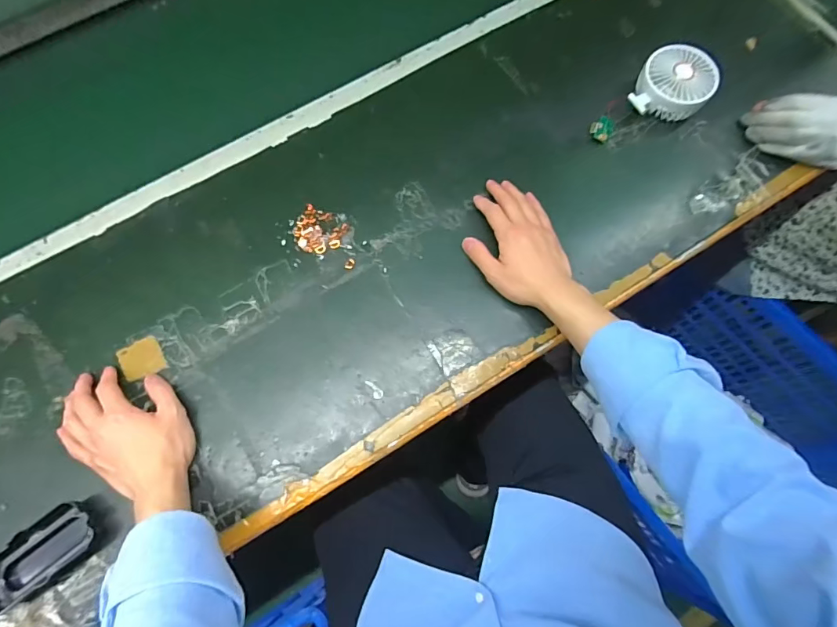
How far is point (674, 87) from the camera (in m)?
0.534
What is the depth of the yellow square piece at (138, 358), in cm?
50.3
